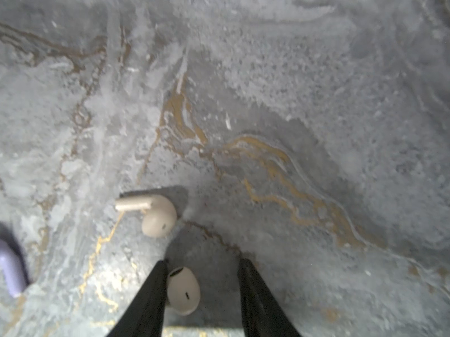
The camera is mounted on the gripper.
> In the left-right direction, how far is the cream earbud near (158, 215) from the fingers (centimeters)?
2.0 cm left.
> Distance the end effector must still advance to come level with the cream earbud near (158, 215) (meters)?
0.006 m.
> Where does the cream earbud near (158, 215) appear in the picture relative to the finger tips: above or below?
Above.
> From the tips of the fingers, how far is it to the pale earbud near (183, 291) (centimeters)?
1.2 cm.
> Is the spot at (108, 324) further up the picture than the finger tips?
No.
